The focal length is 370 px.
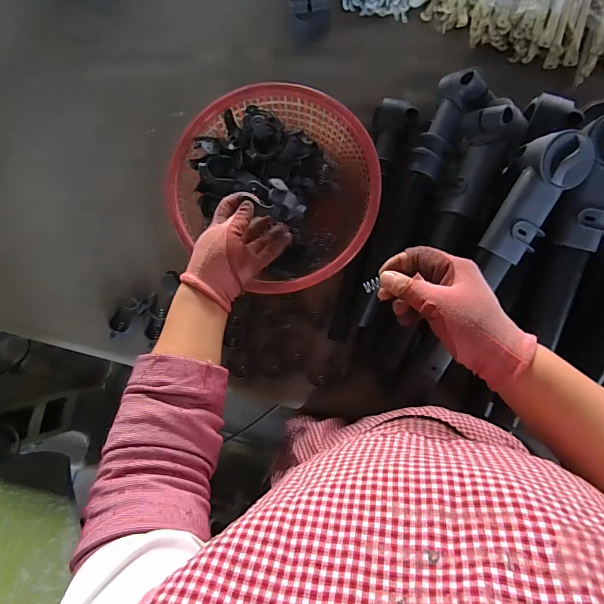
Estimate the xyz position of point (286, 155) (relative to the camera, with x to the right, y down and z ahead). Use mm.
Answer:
(-23, -222, 564)

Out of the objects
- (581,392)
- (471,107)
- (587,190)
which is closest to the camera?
(581,392)

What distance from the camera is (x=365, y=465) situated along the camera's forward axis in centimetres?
25.0

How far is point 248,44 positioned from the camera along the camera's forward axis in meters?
0.659

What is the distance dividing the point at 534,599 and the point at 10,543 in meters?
0.624

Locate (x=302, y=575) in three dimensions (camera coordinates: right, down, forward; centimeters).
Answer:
(0.0, 14.1, 19.1)

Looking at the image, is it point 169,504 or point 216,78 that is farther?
point 216,78

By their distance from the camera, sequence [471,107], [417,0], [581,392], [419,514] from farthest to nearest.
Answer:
1. [417,0]
2. [471,107]
3. [581,392]
4. [419,514]

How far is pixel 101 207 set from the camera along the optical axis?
658mm

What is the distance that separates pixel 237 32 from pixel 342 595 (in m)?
0.792

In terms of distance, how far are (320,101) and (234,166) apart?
0.158 metres

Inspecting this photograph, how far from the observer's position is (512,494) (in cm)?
20.5

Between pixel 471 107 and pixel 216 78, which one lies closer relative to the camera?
pixel 471 107

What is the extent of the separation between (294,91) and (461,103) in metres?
0.236

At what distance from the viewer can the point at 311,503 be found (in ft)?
0.733

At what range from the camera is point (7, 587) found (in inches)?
17.04

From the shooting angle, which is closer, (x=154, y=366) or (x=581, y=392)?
(x=581, y=392)

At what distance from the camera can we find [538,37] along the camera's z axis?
583 millimetres

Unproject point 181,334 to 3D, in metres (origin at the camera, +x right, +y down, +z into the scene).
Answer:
(-0.124, 0.034, 0.384)

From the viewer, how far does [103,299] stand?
631mm

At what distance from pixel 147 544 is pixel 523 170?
54.8 cm

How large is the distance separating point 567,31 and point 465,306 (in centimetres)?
57.4

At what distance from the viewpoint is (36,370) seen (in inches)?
50.84
